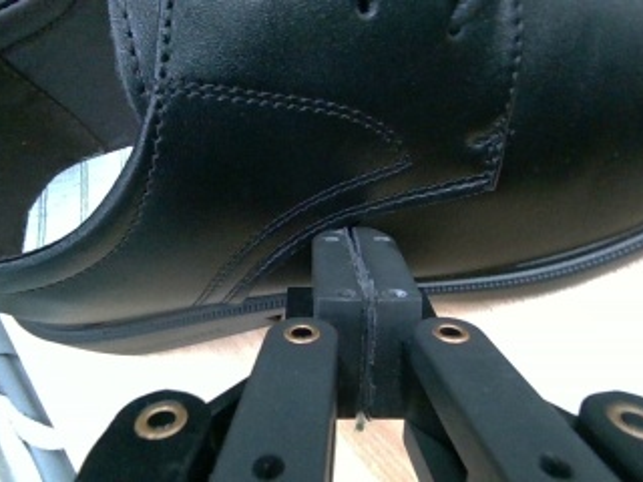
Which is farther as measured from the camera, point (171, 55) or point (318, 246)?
point (318, 246)

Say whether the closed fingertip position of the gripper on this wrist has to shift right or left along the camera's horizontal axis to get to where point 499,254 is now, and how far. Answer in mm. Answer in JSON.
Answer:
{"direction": "right", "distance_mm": 47}

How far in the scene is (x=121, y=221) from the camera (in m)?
0.092

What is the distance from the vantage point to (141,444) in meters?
0.052

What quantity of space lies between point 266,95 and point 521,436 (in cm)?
6.8

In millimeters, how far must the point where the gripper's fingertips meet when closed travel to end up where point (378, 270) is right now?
26

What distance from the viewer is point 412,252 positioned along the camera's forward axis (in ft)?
0.408

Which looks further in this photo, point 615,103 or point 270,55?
point 615,103

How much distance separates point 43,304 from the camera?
0.390 feet

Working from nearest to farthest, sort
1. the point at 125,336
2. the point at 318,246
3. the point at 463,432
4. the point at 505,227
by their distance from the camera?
the point at 463,432 → the point at 318,246 → the point at 505,227 → the point at 125,336

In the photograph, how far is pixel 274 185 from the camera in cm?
9.4

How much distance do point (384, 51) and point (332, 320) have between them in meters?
0.051

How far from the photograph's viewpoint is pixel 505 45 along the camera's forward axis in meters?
0.084

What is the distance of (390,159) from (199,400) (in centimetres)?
6.2

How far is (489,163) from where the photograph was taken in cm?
9.8

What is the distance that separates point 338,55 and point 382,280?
0.141ft

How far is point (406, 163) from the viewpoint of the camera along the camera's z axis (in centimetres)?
9.6

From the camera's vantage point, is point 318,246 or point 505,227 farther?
point 505,227

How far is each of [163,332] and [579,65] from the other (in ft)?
0.463

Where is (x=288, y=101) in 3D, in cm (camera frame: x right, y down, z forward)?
(-0.6, -2.7, 8.4)

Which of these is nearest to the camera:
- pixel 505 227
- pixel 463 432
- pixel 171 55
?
pixel 463 432

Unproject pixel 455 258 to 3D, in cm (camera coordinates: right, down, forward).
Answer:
(3.9, 0.5, 13.0)

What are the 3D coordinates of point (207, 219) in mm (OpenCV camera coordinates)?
(-26, -5, 99)

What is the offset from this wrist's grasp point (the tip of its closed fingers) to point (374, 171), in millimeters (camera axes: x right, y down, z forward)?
(5, -22, -16)

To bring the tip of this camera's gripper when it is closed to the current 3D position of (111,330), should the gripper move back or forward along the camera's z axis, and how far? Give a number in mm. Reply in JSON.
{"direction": "forward", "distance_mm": 39}

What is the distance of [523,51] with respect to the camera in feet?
0.280
